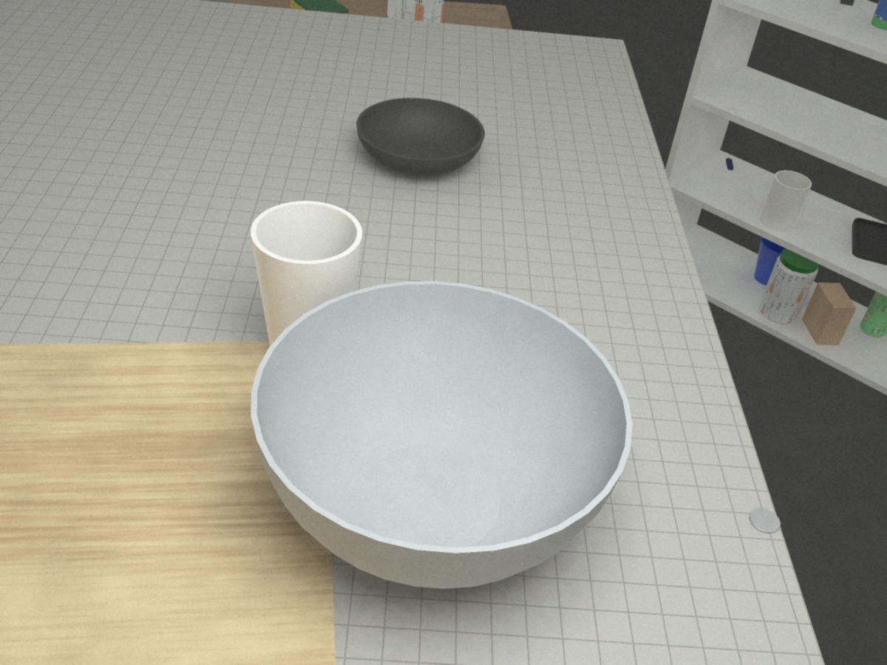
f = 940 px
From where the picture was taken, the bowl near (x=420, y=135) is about 86.9 centimetres away.
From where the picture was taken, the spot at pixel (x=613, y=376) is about 51.8 centimetres away.
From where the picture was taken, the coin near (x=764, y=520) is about 55.8 centimetres away.
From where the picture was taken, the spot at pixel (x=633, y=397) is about 63.3 centimetres away.
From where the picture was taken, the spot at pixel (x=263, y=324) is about 65.6 centimetres away.
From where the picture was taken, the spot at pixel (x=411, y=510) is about 53.7 centimetres away.
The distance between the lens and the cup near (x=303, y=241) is 60.3 centimetres.
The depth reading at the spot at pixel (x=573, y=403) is 55.1 centimetres.
